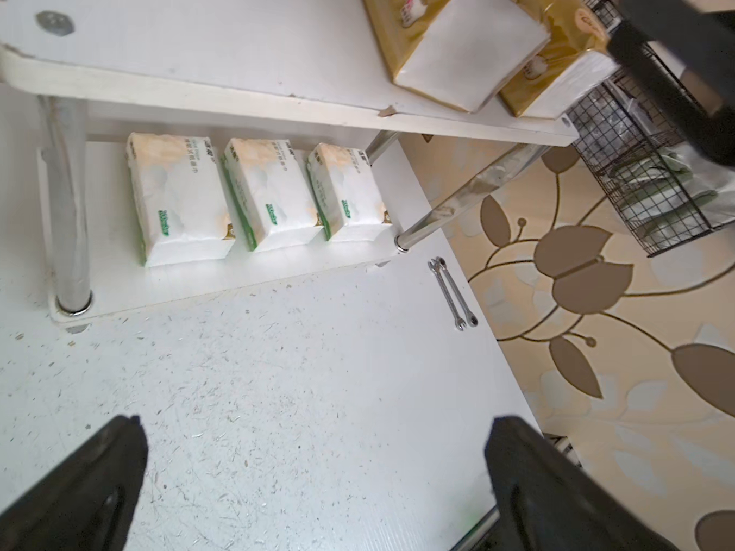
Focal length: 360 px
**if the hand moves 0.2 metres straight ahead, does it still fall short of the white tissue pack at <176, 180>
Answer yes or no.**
Yes

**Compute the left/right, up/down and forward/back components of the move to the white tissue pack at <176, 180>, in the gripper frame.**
Left: 15.1 centimetres; down: 4.4 centimetres; forward: 30.6 centimetres

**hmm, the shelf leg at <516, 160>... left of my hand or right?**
Right

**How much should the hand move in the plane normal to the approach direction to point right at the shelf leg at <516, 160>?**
Right: 24.4 centimetres; down: 4.3 centimetres

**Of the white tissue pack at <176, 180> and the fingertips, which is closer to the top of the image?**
The white tissue pack at <176, 180>

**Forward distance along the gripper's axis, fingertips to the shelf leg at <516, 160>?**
~37.0 centimetres

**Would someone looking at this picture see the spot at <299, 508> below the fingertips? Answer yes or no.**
Yes

